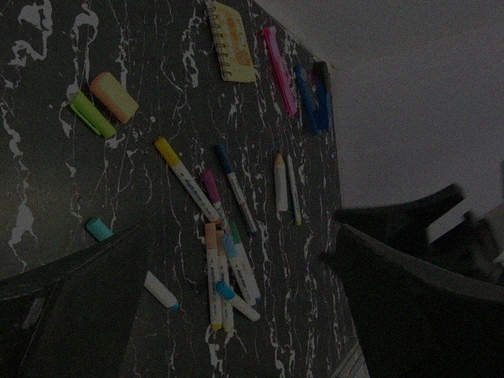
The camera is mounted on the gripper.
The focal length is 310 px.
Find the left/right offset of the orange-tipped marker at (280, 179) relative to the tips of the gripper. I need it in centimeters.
5.6 cm right
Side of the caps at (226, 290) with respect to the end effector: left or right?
left
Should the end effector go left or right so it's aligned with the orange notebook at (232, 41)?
left
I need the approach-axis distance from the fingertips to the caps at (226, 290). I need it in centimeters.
about 5.5 cm
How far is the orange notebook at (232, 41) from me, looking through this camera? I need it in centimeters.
about 43.5 cm
